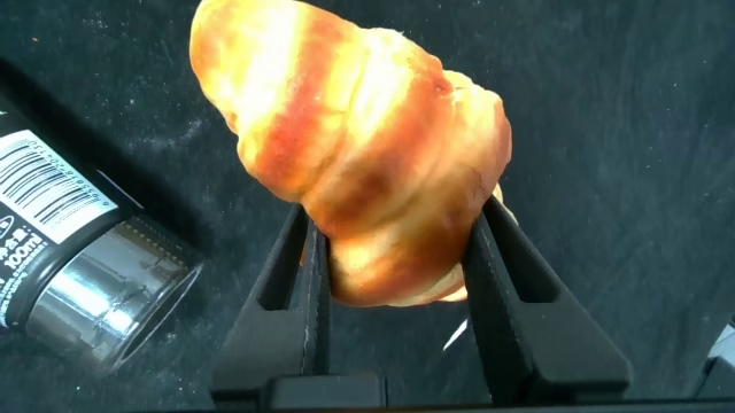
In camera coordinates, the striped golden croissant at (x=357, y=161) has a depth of 8.1 cm.
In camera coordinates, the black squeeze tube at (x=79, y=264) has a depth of 10.4 cm.
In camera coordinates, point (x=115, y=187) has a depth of 12.5 cm.
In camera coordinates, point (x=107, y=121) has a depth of 14.2 cm.
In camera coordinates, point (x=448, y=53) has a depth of 19.6 cm.
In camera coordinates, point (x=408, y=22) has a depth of 18.7 cm.
